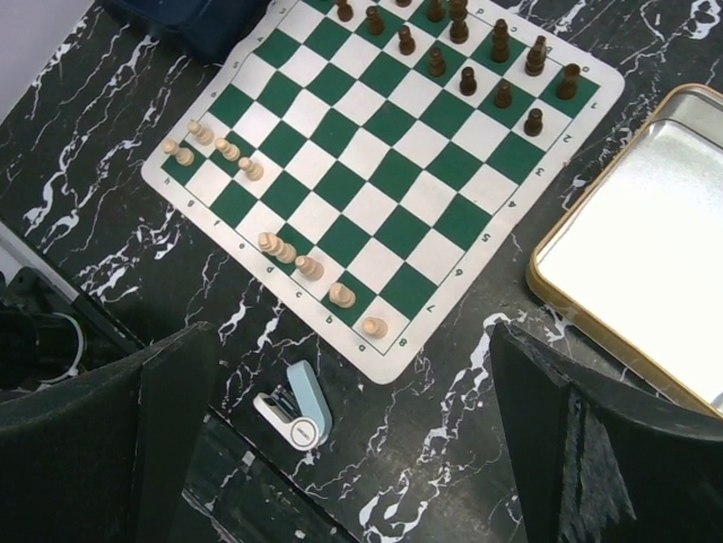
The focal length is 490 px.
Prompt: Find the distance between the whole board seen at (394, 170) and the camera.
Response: 43.8 centimeters

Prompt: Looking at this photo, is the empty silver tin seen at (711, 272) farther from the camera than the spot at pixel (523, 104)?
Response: Nope

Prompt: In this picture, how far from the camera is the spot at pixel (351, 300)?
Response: 41.9 centimeters

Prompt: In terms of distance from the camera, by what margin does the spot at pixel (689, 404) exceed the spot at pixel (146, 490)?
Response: 22.2 centimeters

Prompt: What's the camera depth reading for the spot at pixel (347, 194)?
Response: 44.5 centimeters

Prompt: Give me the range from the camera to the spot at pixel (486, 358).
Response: 39.0 centimeters

